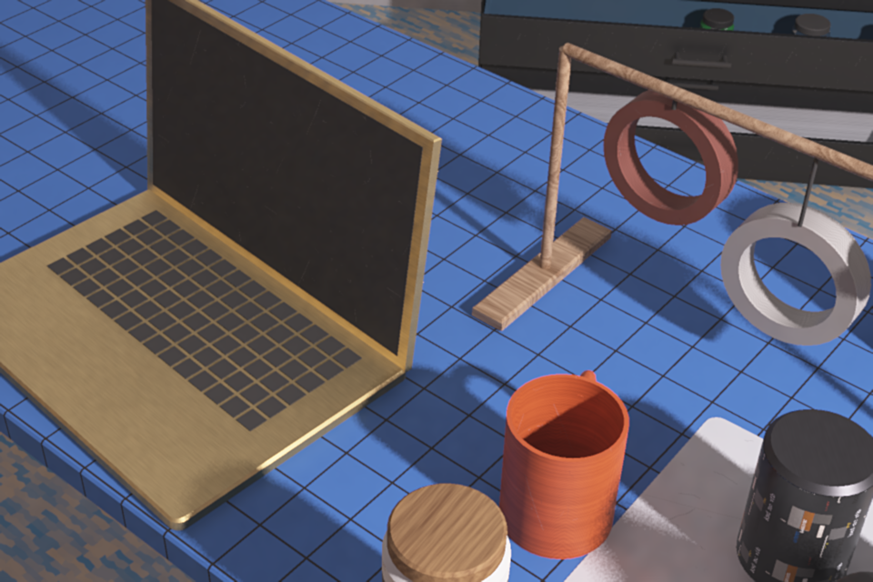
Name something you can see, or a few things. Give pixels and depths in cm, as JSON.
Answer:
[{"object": "mug", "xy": [556, 487], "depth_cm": 85.6}, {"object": "laptop", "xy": [228, 272], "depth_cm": 110.5}]

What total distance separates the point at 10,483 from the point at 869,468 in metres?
1.566

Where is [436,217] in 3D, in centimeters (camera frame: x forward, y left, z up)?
(119.0, 0.0, 6.5)

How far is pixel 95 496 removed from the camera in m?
0.959

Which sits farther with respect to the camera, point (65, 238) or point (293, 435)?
point (65, 238)

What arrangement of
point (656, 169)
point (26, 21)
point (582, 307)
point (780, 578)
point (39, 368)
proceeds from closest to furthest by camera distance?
1. point (780, 578)
2. point (39, 368)
3. point (582, 307)
4. point (656, 169)
5. point (26, 21)

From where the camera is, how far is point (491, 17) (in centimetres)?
254.2

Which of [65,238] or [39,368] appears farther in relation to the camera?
[65,238]

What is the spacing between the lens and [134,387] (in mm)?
1001

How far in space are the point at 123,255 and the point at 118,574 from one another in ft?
3.135

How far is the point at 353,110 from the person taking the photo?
955 millimetres

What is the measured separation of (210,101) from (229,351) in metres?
0.205

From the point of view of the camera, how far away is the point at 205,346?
40.84 inches

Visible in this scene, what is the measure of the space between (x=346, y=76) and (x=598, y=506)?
0.641 meters

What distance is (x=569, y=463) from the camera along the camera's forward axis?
0.840 metres

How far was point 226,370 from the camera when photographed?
1016mm

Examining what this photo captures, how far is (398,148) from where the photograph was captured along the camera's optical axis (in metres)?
0.935

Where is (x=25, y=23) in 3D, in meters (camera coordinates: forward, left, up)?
(1.438, 0.443, 0.288)
